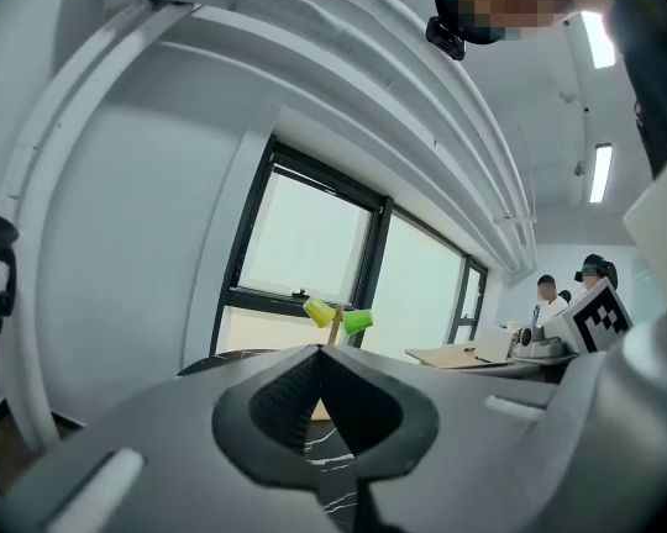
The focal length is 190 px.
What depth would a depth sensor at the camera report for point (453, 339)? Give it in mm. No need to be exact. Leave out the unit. 2239
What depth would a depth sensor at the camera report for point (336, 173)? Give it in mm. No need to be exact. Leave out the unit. 1119
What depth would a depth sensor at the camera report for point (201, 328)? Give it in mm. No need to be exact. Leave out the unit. 564
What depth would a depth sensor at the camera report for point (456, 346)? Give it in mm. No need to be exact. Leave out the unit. 1516
